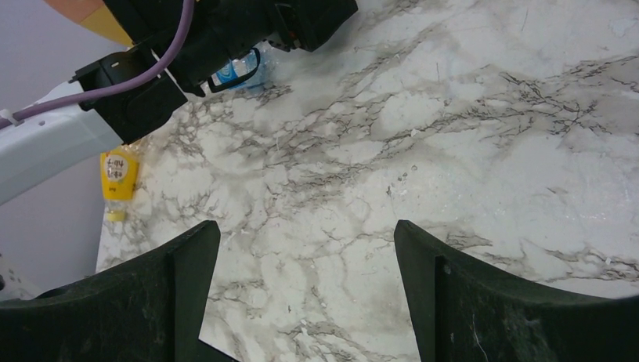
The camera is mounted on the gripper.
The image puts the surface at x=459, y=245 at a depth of 12.3 in.
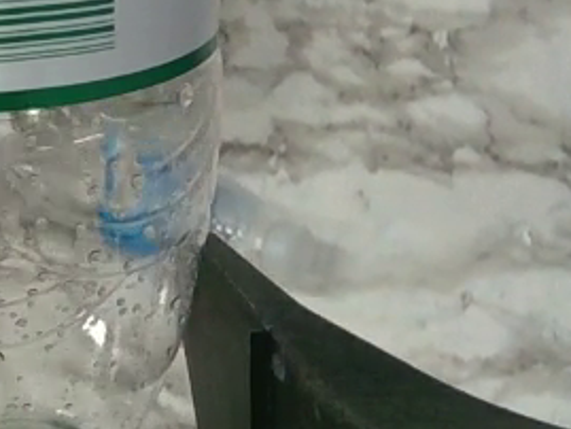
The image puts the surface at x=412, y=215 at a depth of 21.2 in.
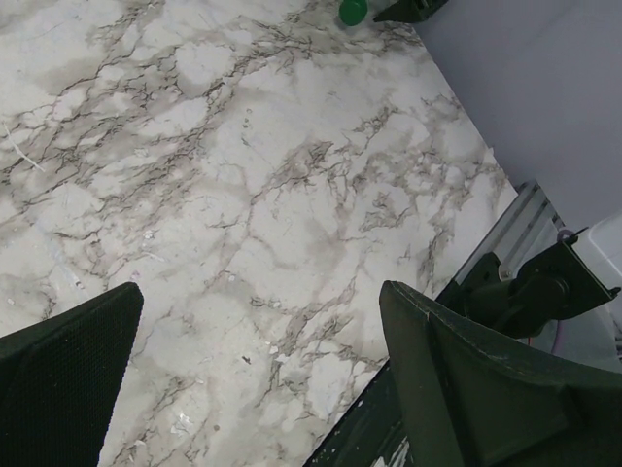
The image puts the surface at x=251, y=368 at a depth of 12.8 in.
